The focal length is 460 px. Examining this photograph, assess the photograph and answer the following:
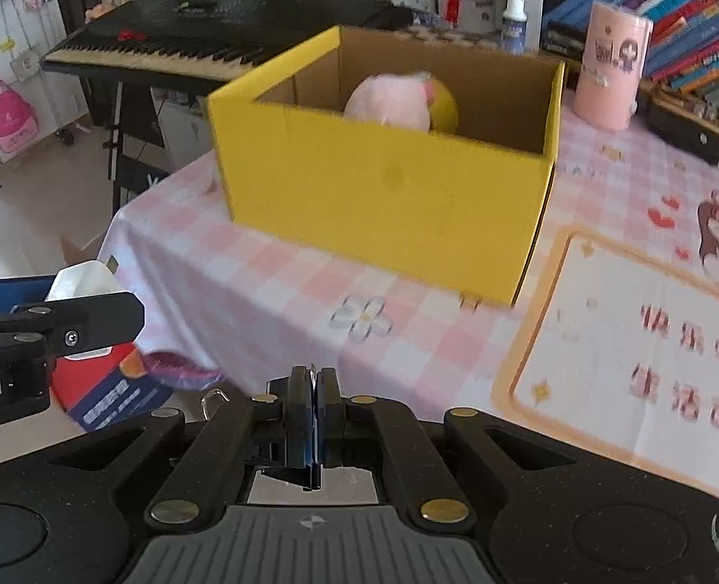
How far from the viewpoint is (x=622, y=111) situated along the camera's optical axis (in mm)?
499

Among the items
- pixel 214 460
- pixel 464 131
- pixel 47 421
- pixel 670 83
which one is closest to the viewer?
pixel 214 460

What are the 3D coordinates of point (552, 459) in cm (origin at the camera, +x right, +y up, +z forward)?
(3.5, -3.0, 7.3)

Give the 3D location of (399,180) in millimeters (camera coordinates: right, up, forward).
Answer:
(25, 68, 277)

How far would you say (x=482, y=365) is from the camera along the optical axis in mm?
282

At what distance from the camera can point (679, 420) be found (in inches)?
9.65

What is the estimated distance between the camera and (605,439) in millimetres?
243

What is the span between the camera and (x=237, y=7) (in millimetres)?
787

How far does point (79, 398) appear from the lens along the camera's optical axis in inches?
32.65

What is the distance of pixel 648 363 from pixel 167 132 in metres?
1.543

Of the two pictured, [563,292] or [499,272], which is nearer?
[499,272]

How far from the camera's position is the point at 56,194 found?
1.742m

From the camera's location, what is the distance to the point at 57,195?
5.683ft

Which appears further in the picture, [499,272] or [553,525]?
[499,272]

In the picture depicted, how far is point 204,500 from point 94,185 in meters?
2.118

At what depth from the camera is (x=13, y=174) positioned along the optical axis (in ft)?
6.276

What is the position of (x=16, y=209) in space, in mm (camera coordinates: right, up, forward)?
(-1602, 375, 1691)

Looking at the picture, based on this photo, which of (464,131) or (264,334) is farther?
(464,131)

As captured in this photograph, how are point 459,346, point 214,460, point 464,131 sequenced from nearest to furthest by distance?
point 214,460, point 459,346, point 464,131

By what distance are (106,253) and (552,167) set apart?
42.3 cm

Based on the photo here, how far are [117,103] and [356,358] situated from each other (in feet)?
4.080

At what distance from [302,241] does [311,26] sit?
528mm

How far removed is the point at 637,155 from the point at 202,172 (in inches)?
20.31
